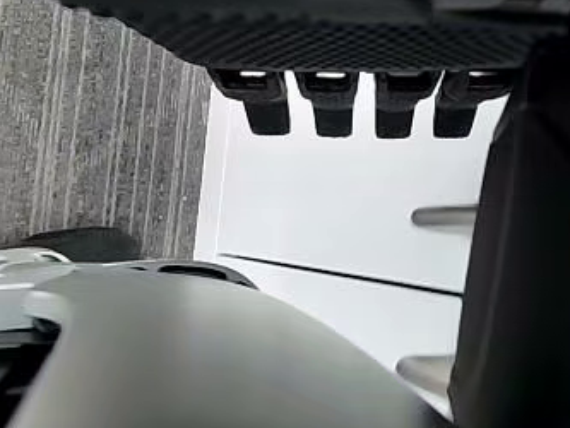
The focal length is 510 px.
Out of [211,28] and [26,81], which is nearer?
[211,28]

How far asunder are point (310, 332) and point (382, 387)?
0.013 metres

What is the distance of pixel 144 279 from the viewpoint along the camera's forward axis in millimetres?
89

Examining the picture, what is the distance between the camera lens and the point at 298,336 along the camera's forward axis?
0.069 meters

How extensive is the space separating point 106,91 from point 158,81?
55mm

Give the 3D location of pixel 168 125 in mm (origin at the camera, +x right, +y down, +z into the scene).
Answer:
(-129, -99, 618)

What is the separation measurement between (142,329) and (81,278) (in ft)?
0.099

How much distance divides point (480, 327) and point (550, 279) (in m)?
0.013

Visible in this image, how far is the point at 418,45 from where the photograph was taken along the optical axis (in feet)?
0.223

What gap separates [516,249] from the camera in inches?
1.90

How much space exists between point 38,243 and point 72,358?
54.7cm

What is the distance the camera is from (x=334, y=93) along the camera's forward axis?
5.35 inches

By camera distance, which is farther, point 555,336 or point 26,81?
point 26,81

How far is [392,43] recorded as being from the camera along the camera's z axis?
68 mm

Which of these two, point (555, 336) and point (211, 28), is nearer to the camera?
point (555, 336)

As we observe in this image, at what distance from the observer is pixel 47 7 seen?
1.876ft

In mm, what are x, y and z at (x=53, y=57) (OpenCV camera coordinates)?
(-232, -160, 576)

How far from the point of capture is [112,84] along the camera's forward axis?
59.6 centimetres

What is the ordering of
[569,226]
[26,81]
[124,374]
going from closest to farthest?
[569,226] < [124,374] < [26,81]

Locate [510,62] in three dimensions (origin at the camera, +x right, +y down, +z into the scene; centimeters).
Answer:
(3.1, -2.1, 6.7)

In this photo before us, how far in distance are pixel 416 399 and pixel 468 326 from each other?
0.011 m

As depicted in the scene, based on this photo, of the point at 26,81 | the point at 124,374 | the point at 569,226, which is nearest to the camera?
the point at 569,226

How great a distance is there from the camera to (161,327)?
0.234ft
